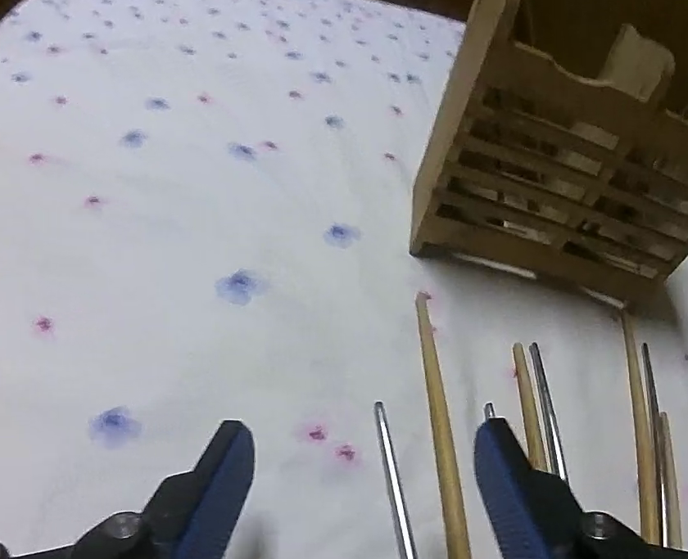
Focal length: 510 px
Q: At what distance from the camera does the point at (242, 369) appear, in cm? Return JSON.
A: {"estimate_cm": 18.6}
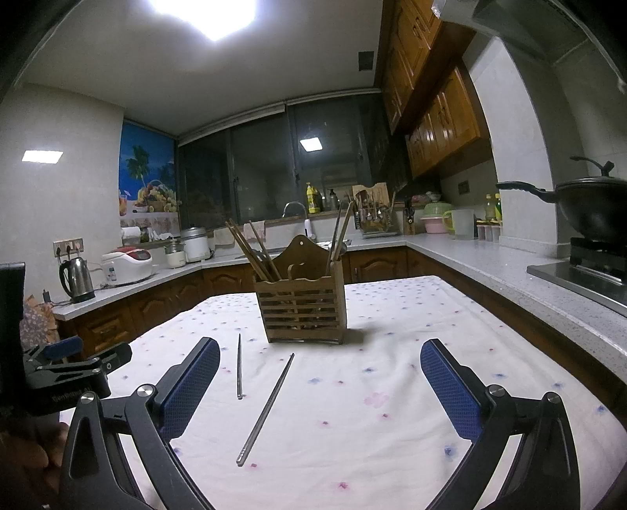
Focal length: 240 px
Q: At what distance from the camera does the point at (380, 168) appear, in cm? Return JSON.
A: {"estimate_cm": 198.5}
